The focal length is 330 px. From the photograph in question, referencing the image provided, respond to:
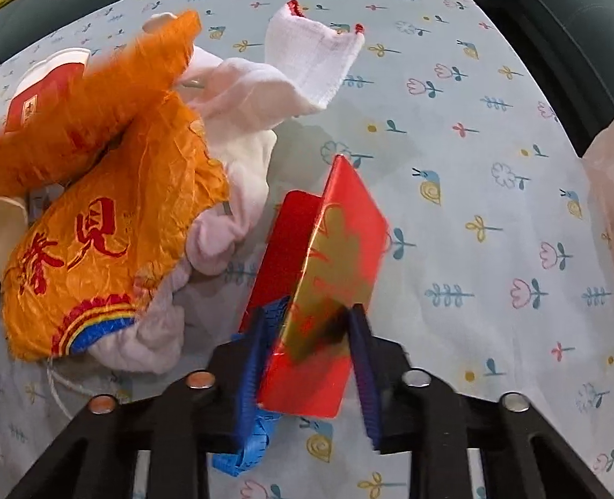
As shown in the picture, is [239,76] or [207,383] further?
[239,76]

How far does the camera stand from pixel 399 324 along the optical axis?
0.465 feet

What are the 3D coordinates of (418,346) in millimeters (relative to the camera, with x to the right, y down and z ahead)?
(49, 43, 138)

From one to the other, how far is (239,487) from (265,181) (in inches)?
5.69

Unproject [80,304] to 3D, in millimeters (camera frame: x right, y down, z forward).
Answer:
(-79, 20, 96)

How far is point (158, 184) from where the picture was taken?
0.10 m

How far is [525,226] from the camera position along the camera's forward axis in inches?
5.96

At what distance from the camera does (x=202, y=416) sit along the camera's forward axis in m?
0.07

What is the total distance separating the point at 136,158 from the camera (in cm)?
11.2

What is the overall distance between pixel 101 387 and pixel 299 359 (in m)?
0.12

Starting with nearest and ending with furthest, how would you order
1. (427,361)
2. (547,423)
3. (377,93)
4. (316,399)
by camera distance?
(547,423), (316,399), (427,361), (377,93)

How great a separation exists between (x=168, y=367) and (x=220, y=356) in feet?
0.18

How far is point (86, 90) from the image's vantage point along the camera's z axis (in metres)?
0.09

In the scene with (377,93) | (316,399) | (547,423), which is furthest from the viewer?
(377,93)

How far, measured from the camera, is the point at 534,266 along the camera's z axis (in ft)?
0.47

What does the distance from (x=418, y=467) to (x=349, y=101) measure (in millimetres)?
184

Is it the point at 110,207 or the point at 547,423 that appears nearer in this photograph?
the point at 547,423

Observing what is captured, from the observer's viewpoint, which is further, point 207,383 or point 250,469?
point 250,469

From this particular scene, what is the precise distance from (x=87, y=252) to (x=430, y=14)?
287 mm

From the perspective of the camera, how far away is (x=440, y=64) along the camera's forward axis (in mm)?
190

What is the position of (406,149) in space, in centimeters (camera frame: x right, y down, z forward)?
(5.4, -5.4, 16.9)

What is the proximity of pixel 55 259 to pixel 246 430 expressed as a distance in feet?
0.33

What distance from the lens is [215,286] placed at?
6.00 inches
